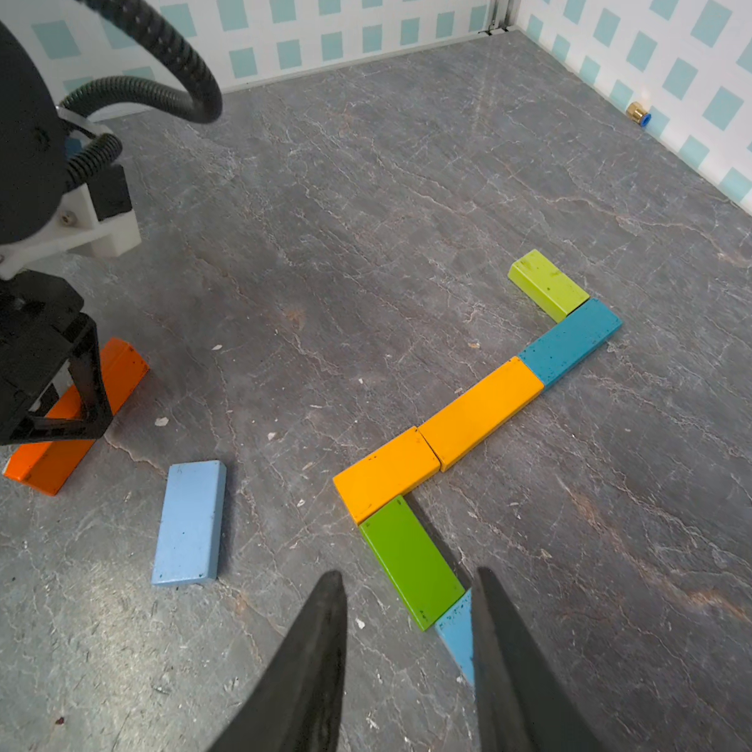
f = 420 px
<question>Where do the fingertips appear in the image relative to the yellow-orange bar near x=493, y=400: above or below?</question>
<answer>below</answer>
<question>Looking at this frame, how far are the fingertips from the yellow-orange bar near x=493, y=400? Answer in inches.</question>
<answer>about 7.8 inches</answer>
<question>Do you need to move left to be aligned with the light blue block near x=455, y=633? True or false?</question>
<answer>false</answer>
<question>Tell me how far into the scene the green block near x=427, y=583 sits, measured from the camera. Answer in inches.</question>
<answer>about 8.9 inches</answer>
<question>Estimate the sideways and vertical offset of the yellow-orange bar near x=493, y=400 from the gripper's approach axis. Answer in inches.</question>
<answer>right: 2.1 inches, then down: 2.3 inches</answer>
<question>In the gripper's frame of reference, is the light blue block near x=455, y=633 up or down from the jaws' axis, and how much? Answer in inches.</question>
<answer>down: 4.9 inches</answer>
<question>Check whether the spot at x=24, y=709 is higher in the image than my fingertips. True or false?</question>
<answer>false</answer>
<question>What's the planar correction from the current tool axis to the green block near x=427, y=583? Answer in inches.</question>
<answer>right: 0.3 inches, then down: 4.4 inches</answer>
